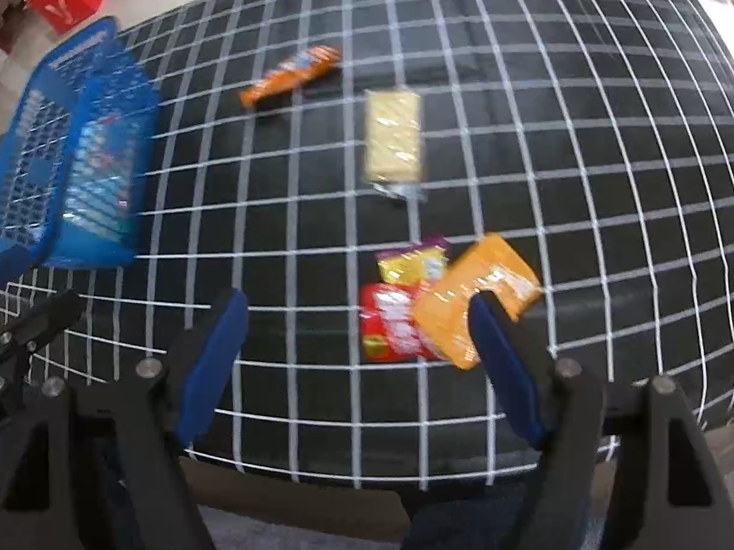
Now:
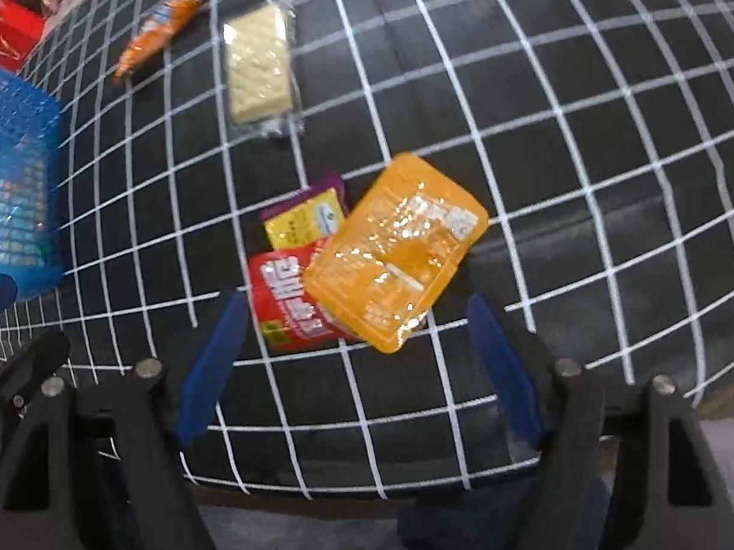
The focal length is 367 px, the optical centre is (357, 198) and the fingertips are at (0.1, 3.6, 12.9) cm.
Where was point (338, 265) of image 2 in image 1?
[437, 302]
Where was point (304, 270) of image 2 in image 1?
[411, 302]
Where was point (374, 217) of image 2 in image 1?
[466, 273]
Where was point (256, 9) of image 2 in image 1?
[395, 89]
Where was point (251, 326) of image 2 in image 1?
[347, 339]
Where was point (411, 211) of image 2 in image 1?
[491, 273]
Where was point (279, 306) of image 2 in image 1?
[384, 325]
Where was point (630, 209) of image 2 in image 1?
[630, 297]
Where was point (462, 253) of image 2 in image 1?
[520, 308]
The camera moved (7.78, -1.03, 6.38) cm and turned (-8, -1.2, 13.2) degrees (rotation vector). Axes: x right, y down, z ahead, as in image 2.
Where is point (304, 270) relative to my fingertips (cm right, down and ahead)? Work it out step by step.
Same point in image 1: (411, 302)
Lens distortion: small
Without the rotation = (411, 302) rotated by (8, 1.2, -13.2) degrees = (433, 234)
Parallax in x = 433 − 304 = 129 px
Pixels from centre = 433 − 357 = 76 px
Depth = (focal length × move right − pixels from centre × move ahead) / parallax = (367 × 7.78 − 76 × 6.38) / 129 = (2855.26 − 484.88) / 129 = 2370.38 / 129 = 18.4 cm
Right of the camera = (x − centre x) × depth / focal length = (304 − 357) × 18.4 / 367 = -2.7 cm
Down from the camera = (y − centre y) × depth / focal length = (270 − 198) × 18.4 / 367 = 3.6 cm
From the fingertips = (right, down, depth) − fingertips = (-2.7, 3.6, 18.4) − (0.1, 3.6, 12.9) = (-2.8, 0.0, 5.5) cm
Would the fingertips close on that exact spot? no
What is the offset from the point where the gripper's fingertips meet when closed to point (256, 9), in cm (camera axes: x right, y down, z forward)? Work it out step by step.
Same point in image 1: (395, 89)
Lens distortion: too large to triangulate
Estimated depth ≈ 22.9 cm
Right of the camera ≈ -7.2 cm
Down from the camera ≈ -13.4 cm
From the fingertips = (right, down, depth) − fingertips = (-7.2, -13.4, 22.9) − (0.1, 3.6, 12.9) = (-7.3, -17.0, 10.0) cm
Would the fingertips close on that exact spot? no
